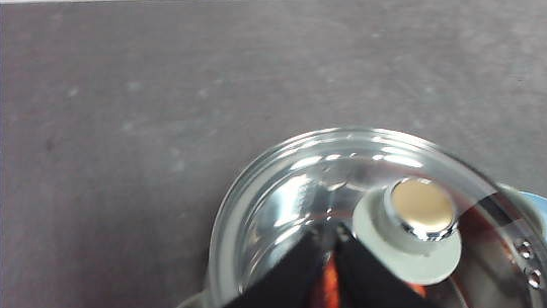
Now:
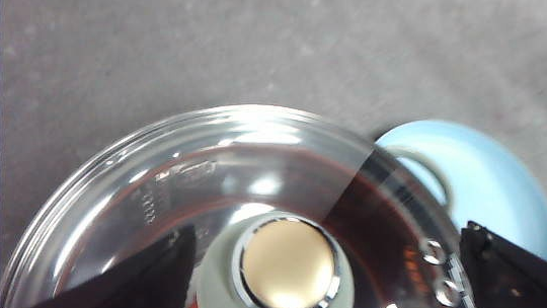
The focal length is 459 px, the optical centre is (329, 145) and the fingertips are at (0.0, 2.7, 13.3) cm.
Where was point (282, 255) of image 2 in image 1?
[417, 199]
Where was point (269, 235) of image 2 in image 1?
[409, 186]
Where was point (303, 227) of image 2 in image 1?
[432, 187]
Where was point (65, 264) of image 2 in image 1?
[253, 215]
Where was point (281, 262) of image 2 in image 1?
[415, 204]
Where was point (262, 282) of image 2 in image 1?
[403, 212]
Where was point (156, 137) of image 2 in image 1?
[321, 140]
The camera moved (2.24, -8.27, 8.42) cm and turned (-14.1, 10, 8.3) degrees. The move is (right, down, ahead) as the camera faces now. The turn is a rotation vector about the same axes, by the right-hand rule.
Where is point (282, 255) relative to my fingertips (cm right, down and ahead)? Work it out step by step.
Match in image 1: (417, 199)
Lens distortion: small
Without the rotation = (417, 199) rotated by (14.1, -10, -8.3) degrees = (334, 78)
Disparity in y = 78 − 255 = -177 px
Pixels from centre = 78 − 145 = -67 px
Depth = (focal length × move down − pixels from centre × move ahead) / disparity = (459 × (-8.27) − (-67) × 8.42) / (-177) = (-3795.93 − (-564.14)) / (-177) = -3231.79 / (-177) = 18.3 cm
Right of the camera = (x − centre x) × depth / focal length = (282 − 329) × 18.3 / 459 = -1.9 cm
Down from the camera = (y − centre y) × depth / focal length = (255 − 145) × 18.3 / 459 = 4.4 cm
Offset = (right, down, depth) − fingertips = (-1.9, 4.4, 18.3) − (0.0, 2.7, 13.3) = (-1.9, 1.7, 5.0) cm
Between the fingers? no
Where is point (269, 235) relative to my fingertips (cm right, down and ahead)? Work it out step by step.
Match in image 1: (409, 186)
Lens distortion: small
Without the rotation = (409, 186) rotated by (14.1, -10, -8.3) degrees = (325, 67)
Disparity in y = 67 − 235 = -168 px
Pixels from centre = 67 − 145 = -78 px
Depth = (focal length × move down − pixels from centre × move ahead) / disparity = (459 × (-8.27) − (-78) × 8.42) / (-168) = (-3795.93 − (-656.76)) / (-168) = -3139.17 / (-168) = 18.7 cm
Right of the camera = (x − centre x) × depth / focal length = (269 − 329) × 18.7 / 459 = -2.4 cm
Down from the camera = (y − centre y) × depth / focal length = (235 − 145) × 18.7 / 459 = 3.7 cm
Offset = (right, down, depth) − fingertips = (-2.4, 3.7, 18.7) − (0.0, 2.7, 13.3) = (-2.4, 1.0, 5.4) cm
Between the fingers? no
